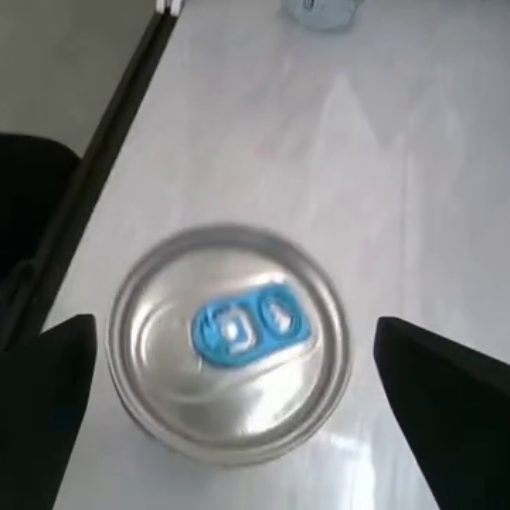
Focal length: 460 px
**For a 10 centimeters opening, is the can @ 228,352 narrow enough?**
yep

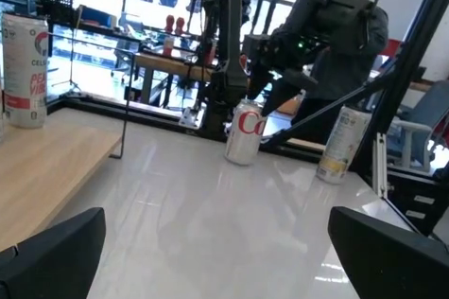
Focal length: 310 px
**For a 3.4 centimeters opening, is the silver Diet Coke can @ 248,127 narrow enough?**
nope

